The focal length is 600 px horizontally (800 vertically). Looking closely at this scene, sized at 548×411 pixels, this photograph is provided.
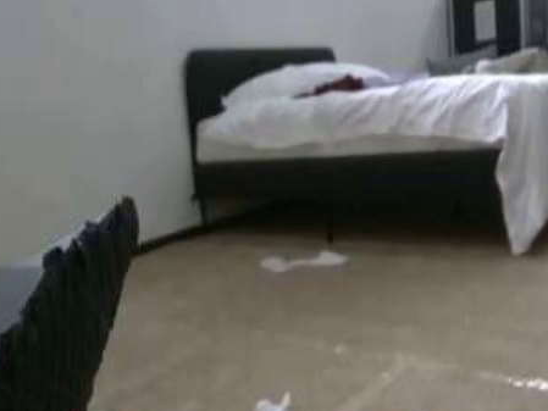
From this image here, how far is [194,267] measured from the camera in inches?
116.66

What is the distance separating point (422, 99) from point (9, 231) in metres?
1.945

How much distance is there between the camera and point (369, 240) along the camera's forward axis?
2885 mm

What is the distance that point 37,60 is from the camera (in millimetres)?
2978

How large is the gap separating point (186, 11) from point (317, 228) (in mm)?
1261

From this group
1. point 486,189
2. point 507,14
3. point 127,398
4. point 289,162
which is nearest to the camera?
point 127,398

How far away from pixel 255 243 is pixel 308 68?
0.905 metres

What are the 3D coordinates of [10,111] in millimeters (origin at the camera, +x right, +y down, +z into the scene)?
(-1209, -325, 2884)

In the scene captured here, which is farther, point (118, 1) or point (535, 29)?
point (535, 29)

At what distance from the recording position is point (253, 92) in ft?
11.814

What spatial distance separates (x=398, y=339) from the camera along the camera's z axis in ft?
5.582

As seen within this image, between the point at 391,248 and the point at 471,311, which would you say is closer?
the point at 471,311

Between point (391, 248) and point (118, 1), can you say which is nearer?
point (391, 248)

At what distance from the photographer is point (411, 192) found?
268.7cm

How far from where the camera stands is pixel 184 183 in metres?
3.591

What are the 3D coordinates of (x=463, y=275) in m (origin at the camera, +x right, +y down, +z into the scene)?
(0.714, 0.195, 2.167)

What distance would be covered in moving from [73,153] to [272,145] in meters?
1.004

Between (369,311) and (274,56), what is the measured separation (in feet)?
7.639

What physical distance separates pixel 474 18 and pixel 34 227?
14.139 feet

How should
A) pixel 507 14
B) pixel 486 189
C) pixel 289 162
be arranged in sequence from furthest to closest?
pixel 507 14 > pixel 289 162 > pixel 486 189

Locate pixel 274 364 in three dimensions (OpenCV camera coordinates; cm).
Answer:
(0.4, 33.9, 169.2)

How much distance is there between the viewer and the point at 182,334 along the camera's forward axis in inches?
80.43

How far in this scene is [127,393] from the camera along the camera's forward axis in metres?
1.669
